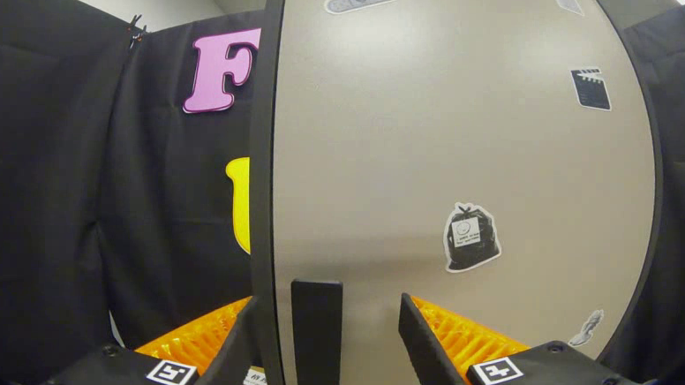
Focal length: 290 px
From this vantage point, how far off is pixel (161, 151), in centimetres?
82.5 cm
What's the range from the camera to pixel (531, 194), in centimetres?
17.2 cm
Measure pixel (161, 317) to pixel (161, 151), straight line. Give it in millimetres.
707 mm
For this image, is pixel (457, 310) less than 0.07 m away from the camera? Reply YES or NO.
NO
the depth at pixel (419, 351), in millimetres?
112 mm
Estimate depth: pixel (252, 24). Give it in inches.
33.9 in
